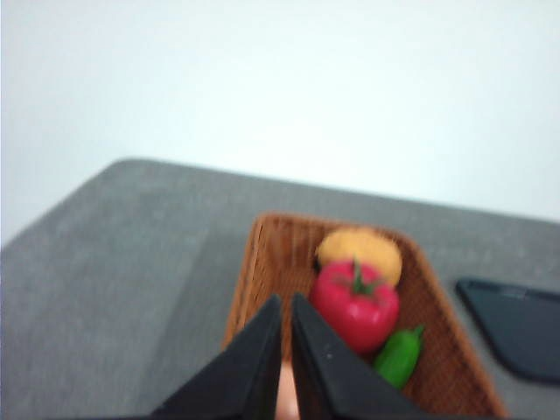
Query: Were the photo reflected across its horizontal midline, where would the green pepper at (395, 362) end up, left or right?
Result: right
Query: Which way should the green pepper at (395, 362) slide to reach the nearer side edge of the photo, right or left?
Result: right
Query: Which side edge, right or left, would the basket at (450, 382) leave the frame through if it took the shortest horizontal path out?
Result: right
